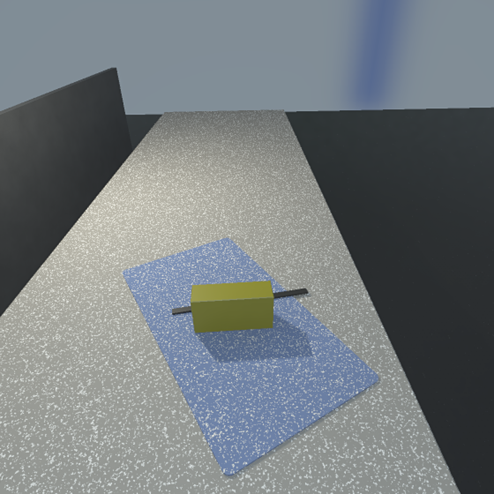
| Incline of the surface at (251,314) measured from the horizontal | 90° |
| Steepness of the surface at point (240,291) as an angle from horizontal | 0° |
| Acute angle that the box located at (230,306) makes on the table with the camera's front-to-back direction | 87° |
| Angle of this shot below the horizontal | 33° |
